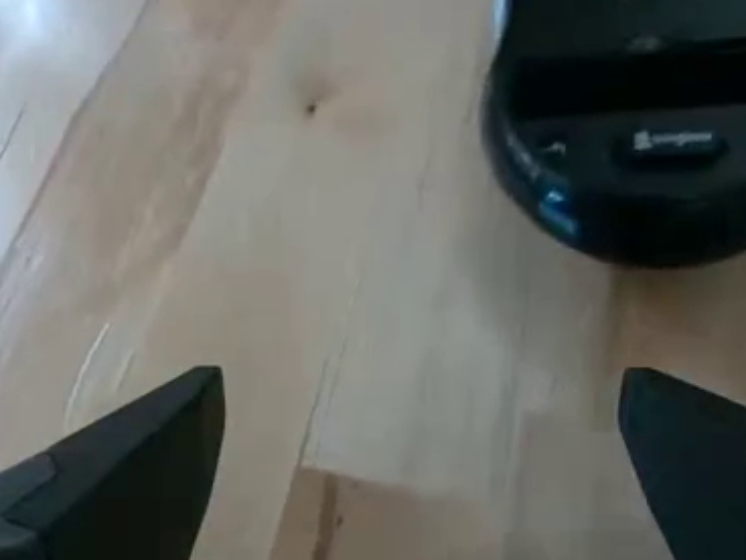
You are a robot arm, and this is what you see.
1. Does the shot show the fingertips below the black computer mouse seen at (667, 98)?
yes
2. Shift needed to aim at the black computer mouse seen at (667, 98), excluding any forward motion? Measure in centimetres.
4.8 to the right, 4.6 up
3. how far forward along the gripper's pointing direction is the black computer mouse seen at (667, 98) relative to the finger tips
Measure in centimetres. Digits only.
3.2
